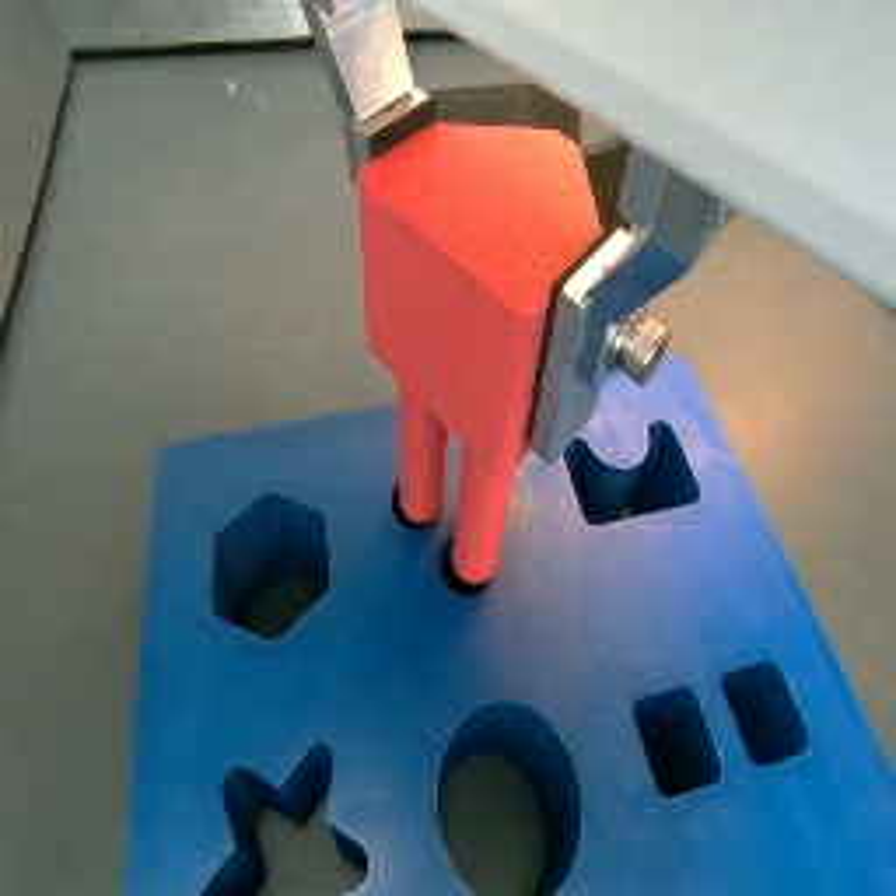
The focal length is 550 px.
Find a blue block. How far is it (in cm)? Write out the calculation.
Pixel: (645, 649)
Edges: (145, 628), (820, 628)
Size in the image = 820 - 145 = 675 px
Real size ≈ 23.4 cm
Distance = focal length · real size / size in the image = 550 · 23.4 / 675 = 19.1 cm
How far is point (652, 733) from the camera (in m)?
0.206
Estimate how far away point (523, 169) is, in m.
0.133
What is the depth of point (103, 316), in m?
0.310
